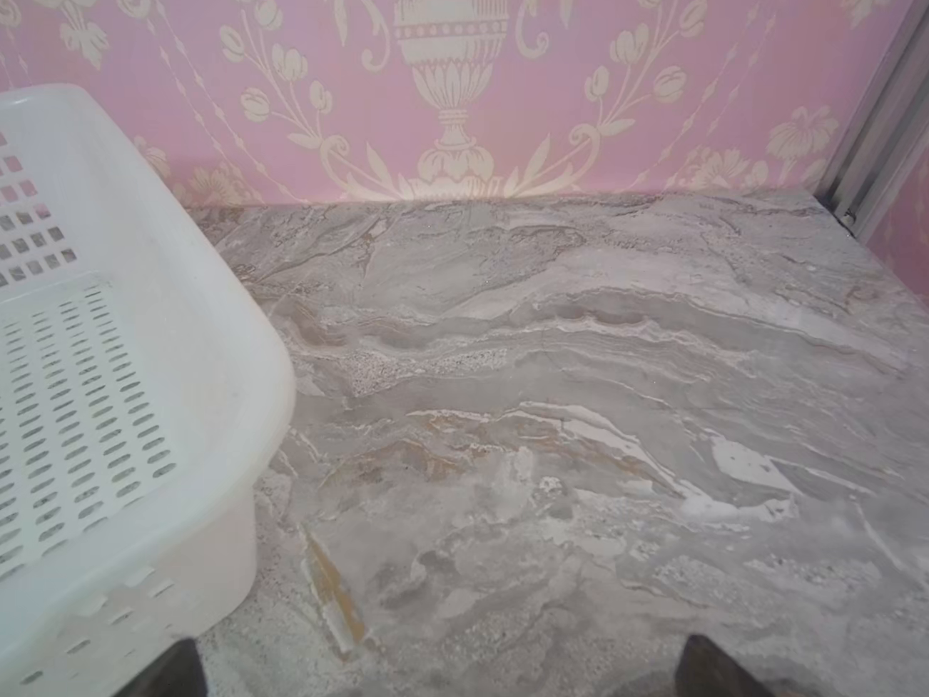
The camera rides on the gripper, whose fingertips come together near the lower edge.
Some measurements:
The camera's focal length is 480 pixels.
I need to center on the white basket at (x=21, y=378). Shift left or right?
left
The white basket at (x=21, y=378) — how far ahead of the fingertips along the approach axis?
~0.187 meters
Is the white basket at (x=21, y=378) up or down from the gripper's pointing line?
down
